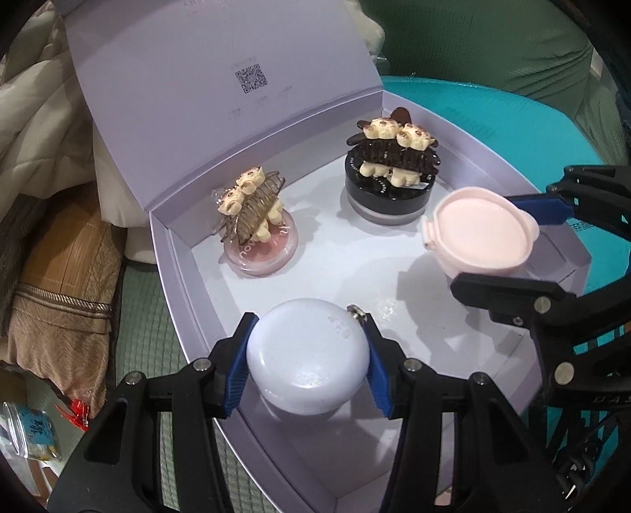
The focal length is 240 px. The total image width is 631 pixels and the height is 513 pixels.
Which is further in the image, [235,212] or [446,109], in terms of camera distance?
[446,109]

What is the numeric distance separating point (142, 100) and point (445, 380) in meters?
0.22

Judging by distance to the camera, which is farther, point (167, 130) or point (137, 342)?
point (137, 342)

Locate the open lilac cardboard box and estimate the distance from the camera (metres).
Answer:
(178, 276), 0.133 metres

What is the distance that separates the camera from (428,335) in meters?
0.13

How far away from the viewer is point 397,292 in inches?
5.77

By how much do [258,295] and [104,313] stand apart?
0.15m

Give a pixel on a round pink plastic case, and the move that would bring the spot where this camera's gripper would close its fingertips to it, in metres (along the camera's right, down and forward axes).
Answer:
(482,237), offset (0.087, -0.043, -0.034)

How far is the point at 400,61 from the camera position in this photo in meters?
0.30

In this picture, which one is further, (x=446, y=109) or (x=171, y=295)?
(x=446, y=109)

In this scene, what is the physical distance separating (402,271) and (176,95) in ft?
0.63

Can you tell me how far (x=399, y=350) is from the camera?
0.08 metres

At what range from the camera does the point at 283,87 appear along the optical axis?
14.5 cm

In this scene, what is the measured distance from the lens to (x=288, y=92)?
0.15 meters

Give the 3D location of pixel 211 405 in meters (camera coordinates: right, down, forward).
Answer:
(-0.030, 0.048, 0.061)

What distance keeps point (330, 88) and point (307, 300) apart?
0.16 metres

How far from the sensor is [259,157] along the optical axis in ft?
0.55

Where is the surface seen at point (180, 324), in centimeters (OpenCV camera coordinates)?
(-6.2, 3.4, 10.3)

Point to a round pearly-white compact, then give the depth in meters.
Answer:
(308, 355), 0.080 meters

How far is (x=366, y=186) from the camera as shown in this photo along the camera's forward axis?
15.1 cm
